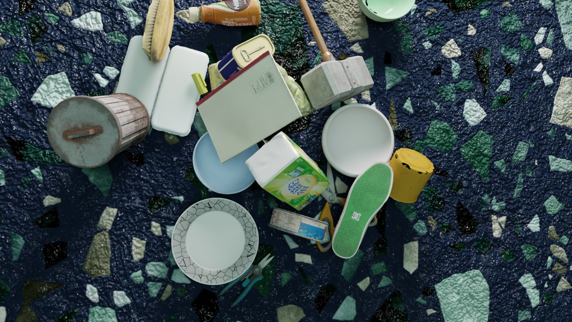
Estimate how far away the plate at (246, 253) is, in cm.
91.1
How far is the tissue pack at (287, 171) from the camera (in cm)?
90.3
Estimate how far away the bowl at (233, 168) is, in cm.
93.2
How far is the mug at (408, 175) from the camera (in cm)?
97.8
